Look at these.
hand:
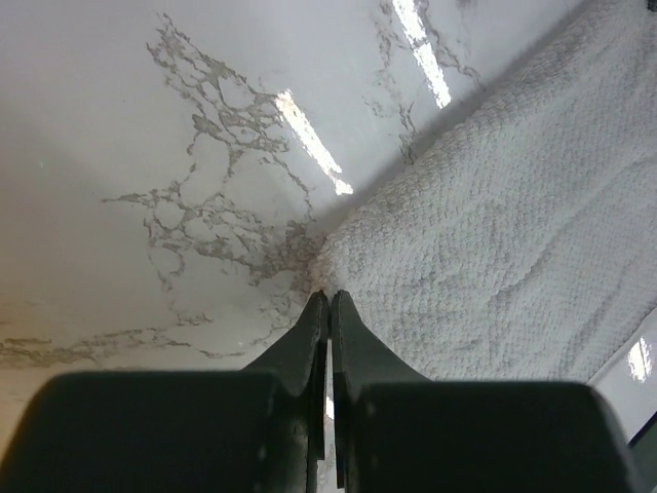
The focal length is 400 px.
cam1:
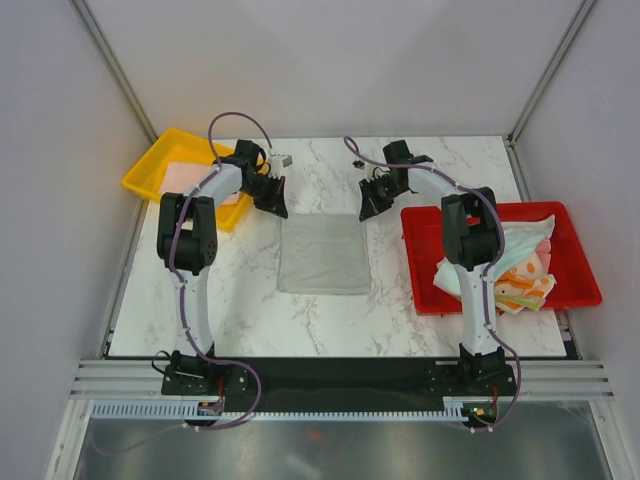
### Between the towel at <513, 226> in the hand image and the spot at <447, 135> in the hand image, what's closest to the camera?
The spot at <447, 135> in the hand image, I think.

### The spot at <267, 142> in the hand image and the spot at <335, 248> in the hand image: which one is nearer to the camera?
The nearer one is the spot at <267, 142> in the hand image.

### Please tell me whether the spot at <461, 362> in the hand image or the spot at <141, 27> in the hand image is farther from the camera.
I think the spot at <461, 362> in the hand image.

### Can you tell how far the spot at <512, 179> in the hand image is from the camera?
Close to 0.186 meters.

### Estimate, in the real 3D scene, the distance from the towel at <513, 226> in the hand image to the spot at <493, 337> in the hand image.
Approximately 0.061 meters.

